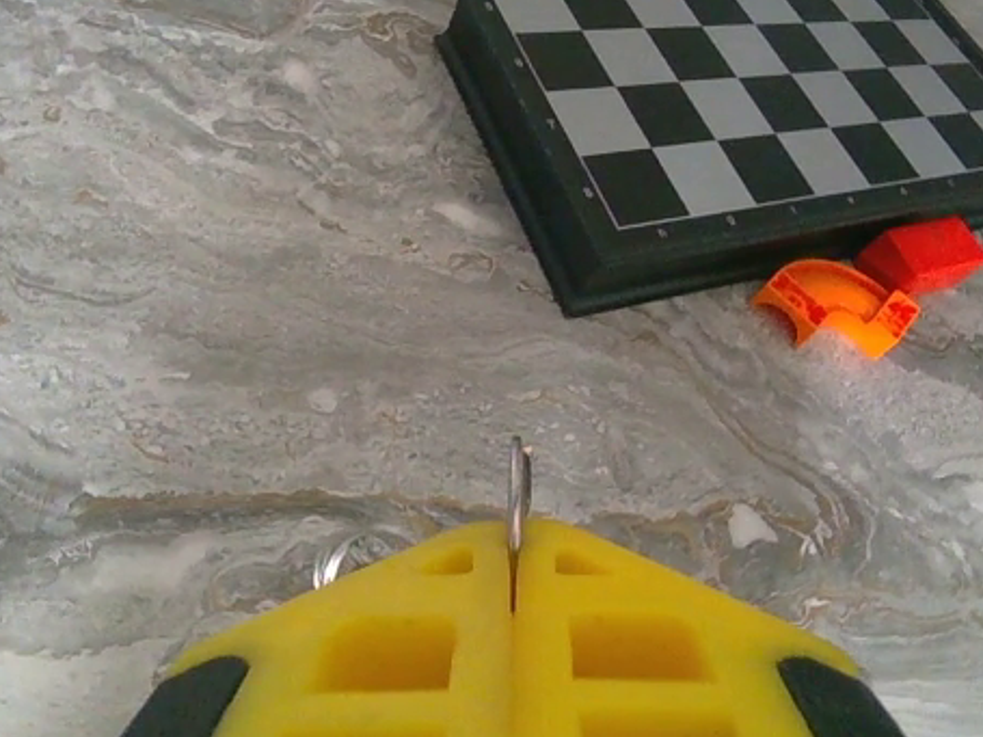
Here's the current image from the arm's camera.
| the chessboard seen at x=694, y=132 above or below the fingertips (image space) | Above |
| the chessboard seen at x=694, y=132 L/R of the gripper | Right |
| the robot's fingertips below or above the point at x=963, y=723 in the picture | Above |
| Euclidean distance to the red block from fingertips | 412 mm |
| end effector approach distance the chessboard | 332 mm |
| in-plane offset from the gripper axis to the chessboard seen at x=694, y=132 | Right 92 mm, down 53 mm |
